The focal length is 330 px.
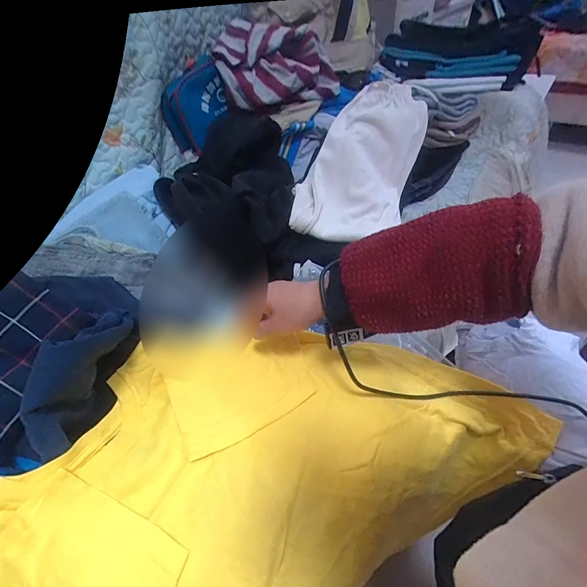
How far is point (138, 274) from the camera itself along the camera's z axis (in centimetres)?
50.6

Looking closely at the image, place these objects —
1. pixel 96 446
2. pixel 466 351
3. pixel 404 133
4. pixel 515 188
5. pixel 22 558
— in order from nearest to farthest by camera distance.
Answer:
pixel 22 558, pixel 96 446, pixel 466 351, pixel 404 133, pixel 515 188

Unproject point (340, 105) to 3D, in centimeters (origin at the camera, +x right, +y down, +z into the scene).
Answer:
(12.3, -49.2, 86.3)

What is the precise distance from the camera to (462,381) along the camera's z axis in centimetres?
41.9

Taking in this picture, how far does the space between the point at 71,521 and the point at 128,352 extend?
0.616 feet

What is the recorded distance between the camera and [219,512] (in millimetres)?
314

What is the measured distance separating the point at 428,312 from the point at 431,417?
0.546 feet

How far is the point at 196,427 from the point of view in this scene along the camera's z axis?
0.38 m

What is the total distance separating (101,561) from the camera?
0.934 feet

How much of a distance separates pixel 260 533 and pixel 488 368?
0.34 metres

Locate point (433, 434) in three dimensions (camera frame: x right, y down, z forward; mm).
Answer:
(161, 162, 380)

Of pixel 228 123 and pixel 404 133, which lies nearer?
pixel 404 133

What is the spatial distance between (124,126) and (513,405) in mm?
858

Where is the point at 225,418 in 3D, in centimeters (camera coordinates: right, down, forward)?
(-8.0, 14.8, 39.0)

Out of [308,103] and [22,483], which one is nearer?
[22,483]

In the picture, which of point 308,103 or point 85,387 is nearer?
point 85,387

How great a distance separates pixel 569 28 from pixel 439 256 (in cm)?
176.0

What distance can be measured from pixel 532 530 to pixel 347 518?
0.587ft

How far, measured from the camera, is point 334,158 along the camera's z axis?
616 mm

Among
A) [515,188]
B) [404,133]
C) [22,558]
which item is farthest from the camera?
[515,188]

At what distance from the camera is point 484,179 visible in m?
0.95

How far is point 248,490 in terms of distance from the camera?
1.063 ft

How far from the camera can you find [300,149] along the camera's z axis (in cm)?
85.7
